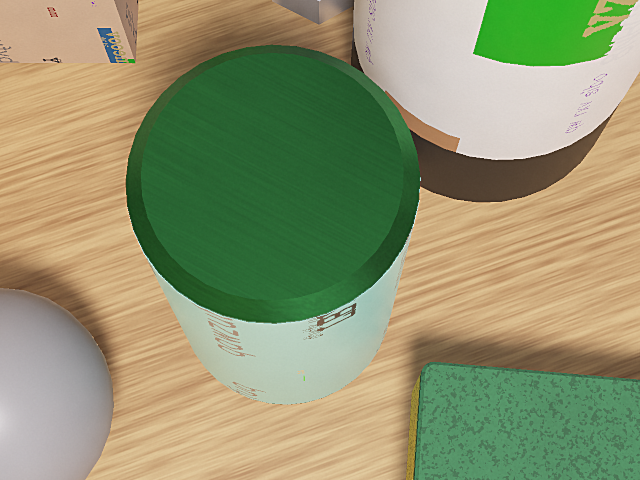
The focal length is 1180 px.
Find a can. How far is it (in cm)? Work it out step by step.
Location: (276, 216)
Endpoints: (159, 282), (416, 153)
Span in pixels = √((416 − 159)² + (282 − 153)²) = 288 px
Physical span ≈ 6.4 cm
Distance = focal length × physical span ÷ span in pixels = 1180 × 6.4 ÷ 288 = 26.2 cm
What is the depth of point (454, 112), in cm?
32.4
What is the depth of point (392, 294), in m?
0.301
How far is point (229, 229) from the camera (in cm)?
25.7
